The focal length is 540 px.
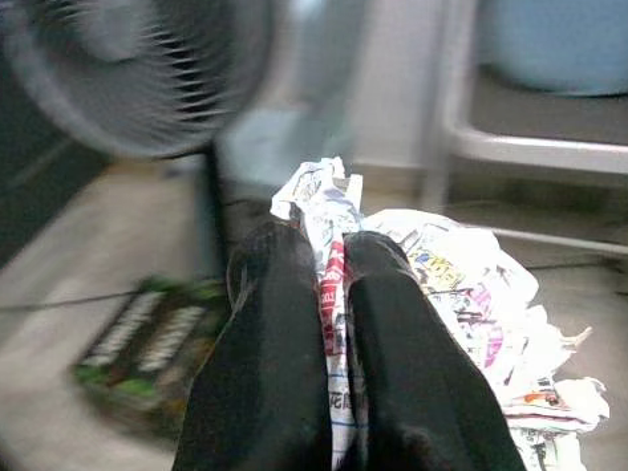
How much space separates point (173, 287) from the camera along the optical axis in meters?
0.917

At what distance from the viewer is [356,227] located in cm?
9.6

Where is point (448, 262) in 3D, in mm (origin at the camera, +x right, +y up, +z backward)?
(26, -5, -108)

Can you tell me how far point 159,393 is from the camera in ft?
2.519

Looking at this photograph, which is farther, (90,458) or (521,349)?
(90,458)

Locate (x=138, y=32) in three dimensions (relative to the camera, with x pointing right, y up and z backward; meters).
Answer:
(-0.154, 0.179, -0.460)

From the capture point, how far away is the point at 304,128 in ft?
3.662

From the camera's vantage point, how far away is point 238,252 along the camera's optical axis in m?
0.084

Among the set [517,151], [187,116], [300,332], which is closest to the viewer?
[300,332]

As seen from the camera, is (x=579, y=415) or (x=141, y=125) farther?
(x=141, y=125)

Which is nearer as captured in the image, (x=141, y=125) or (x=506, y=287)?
(x=506, y=287)

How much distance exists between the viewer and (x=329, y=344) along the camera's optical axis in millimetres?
75

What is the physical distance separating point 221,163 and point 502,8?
59.8 centimetres

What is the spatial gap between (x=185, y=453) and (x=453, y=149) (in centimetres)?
86.3

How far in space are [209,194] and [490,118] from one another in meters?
0.476

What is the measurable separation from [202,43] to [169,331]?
0.519m

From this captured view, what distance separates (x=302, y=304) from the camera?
2.69 inches

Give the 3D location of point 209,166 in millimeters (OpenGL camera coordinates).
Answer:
(-133, 87, -670)

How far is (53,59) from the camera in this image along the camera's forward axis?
494 millimetres

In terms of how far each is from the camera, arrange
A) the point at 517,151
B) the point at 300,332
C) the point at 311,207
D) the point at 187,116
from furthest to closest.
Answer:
1. the point at 517,151
2. the point at 187,116
3. the point at 311,207
4. the point at 300,332

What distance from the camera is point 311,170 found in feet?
0.349

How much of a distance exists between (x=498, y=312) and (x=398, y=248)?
0.103 feet
